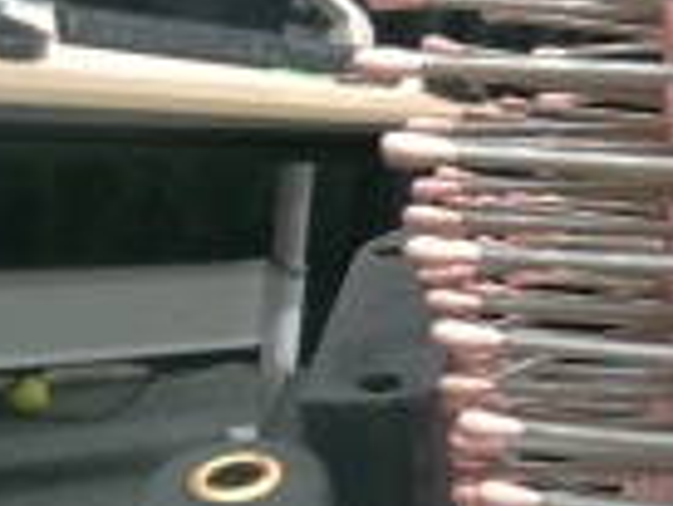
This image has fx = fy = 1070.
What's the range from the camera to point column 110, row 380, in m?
approx. 2.203 m
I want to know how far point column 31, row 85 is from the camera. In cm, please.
approx. 115.5 cm
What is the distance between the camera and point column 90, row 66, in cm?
approx. 129.3 cm
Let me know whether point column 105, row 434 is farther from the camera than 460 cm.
no
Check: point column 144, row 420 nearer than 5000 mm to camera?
yes
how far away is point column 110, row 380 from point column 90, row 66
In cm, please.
approx. 103.3 cm
